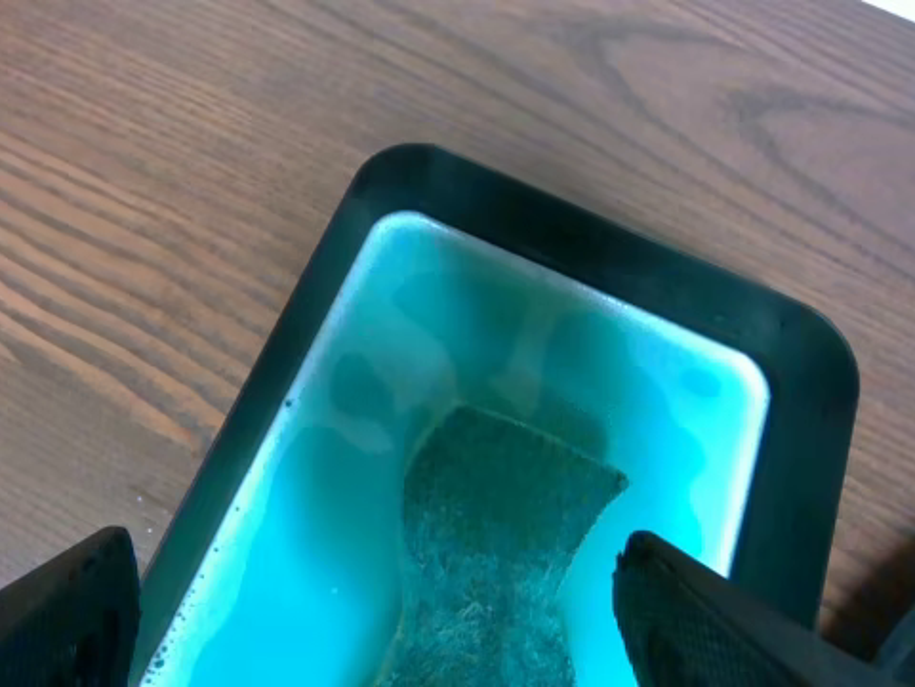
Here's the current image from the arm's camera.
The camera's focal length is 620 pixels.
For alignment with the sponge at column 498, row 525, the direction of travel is right.
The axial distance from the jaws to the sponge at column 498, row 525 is 77 millimeters.
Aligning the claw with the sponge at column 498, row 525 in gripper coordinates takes 38 millimeters right and 62 millimeters down.
